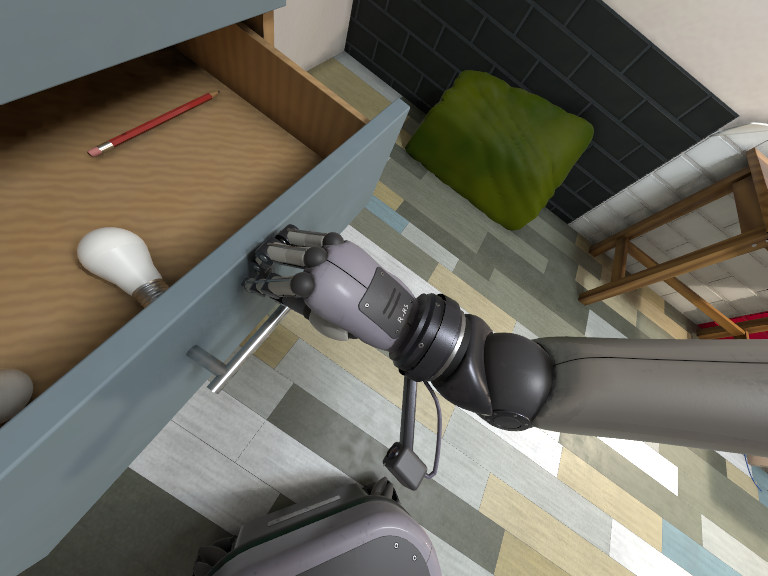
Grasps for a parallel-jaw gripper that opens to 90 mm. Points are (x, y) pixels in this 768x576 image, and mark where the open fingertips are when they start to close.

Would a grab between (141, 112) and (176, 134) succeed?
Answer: Yes

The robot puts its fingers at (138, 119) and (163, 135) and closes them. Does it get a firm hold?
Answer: Yes

